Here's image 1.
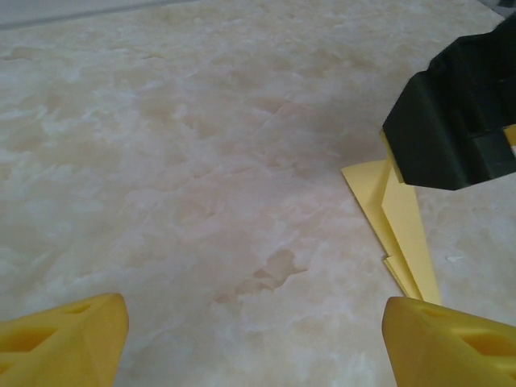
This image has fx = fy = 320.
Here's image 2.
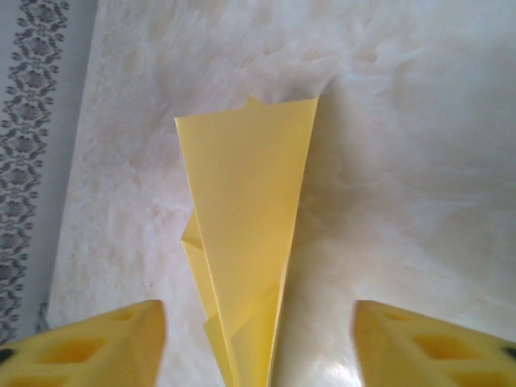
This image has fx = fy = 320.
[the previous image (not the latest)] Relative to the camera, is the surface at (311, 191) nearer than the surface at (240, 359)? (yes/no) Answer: No.
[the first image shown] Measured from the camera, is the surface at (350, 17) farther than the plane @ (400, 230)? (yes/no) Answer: Yes.
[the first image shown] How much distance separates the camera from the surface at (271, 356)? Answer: I'd say 22.8 centimeters.
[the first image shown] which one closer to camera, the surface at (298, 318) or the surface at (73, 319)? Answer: It's the surface at (73, 319).
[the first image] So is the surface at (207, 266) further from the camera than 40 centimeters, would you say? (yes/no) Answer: No.
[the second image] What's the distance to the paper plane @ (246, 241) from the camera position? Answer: 15.3 centimeters.
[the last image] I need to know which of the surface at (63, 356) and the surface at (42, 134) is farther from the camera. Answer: The surface at (42, 134) is the farther one.
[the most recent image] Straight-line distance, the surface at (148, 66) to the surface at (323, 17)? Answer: I get 24.6 centimeters.
